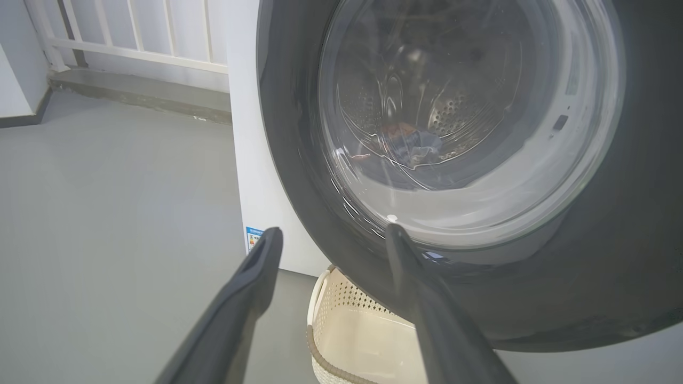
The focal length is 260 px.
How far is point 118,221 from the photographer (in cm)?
66.4

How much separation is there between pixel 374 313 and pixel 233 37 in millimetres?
574

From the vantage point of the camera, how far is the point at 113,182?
30.05 inches

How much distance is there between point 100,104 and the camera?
1084 mm

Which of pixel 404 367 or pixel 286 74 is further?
pixel 404 367

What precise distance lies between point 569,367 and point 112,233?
1090mm

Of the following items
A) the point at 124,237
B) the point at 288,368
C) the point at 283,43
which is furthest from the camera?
the point at 124,237

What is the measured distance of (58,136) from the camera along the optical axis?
34.75 inches

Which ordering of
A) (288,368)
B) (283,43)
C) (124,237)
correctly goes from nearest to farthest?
(283,43)
(288,368)
(124,237)

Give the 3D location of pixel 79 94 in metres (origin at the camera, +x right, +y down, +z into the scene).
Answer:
(-1.181, -0.422, 1.102)

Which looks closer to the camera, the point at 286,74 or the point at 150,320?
the point at 286,74

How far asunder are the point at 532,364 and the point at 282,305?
531mm

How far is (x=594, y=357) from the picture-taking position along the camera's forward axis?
536mm

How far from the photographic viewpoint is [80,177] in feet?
2.498

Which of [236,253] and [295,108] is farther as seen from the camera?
[236,253]

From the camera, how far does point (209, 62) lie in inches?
41.16

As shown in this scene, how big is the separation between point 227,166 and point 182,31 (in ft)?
1.990

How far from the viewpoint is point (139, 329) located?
46.2cm

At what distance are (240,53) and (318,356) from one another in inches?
17.15

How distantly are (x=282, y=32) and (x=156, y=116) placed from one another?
1054mm

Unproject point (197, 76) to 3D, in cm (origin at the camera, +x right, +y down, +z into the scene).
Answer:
(-63.1, -48.7, 111.7)

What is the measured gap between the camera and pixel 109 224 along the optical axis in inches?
25.68

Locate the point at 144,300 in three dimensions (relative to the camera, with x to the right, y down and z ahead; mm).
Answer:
(-399, 228, 512)
